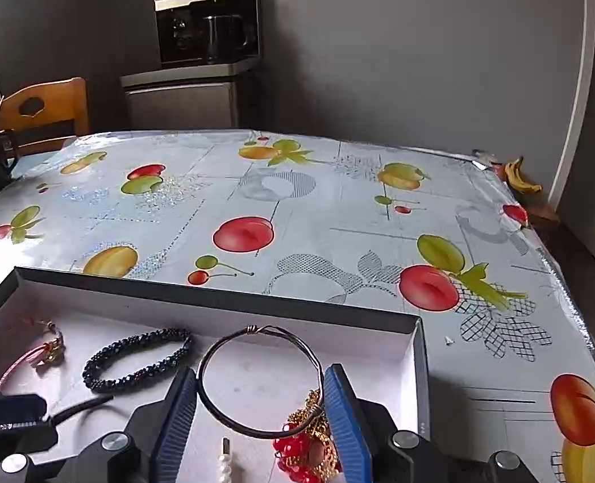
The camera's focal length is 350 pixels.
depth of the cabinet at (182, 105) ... 99.6 cm
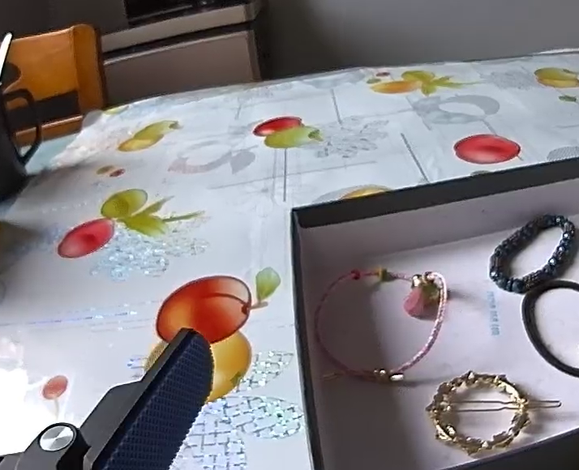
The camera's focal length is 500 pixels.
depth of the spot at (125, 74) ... 107.9 cm
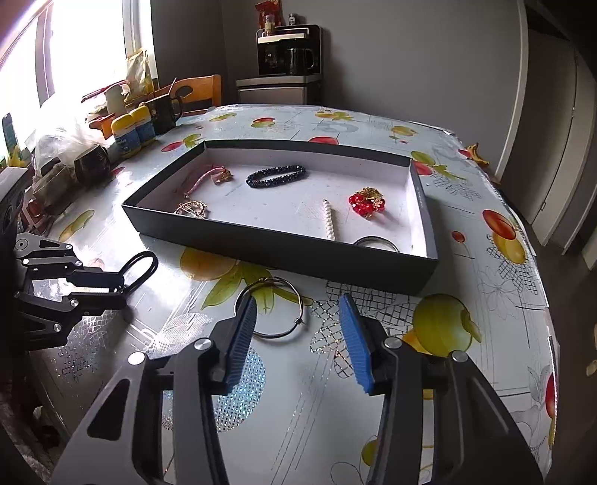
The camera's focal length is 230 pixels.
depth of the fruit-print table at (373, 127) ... 44.8 cm
